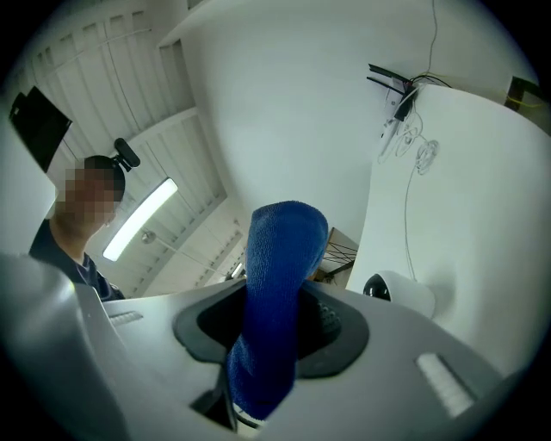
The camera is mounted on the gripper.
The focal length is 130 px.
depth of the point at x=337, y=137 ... 2.6 feet.
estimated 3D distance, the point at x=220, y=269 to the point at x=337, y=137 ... 12.8 feet.
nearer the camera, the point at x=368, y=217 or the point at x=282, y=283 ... The point at x=282, y=283.
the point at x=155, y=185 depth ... 4.2 feet.
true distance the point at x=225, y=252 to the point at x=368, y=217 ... 11.8 feet.
